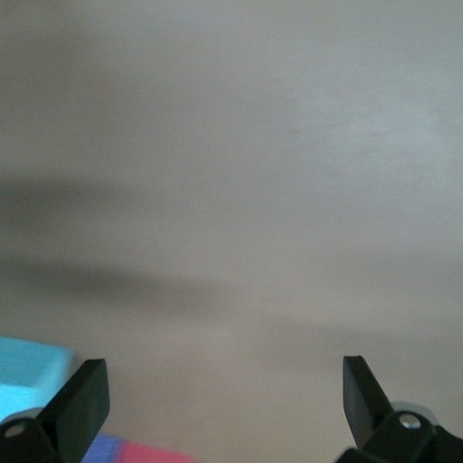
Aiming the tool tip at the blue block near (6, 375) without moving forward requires 158 mm to the left and 62 mm down.
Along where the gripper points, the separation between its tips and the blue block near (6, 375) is 103 mm.
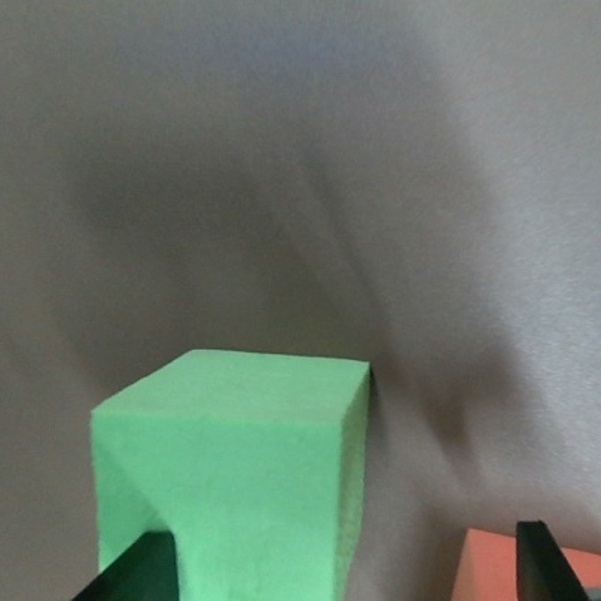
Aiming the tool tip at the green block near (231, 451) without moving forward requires 24 mm to the left and 34 mm up.
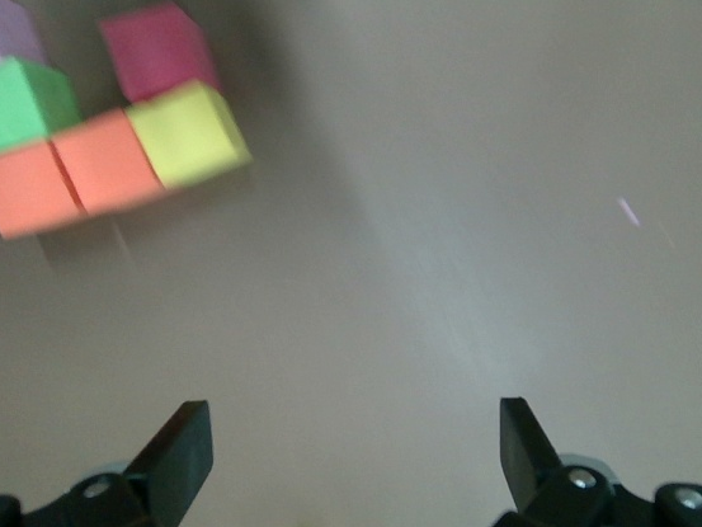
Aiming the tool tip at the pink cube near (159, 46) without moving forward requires 162 mm to the left and 171 mm up.
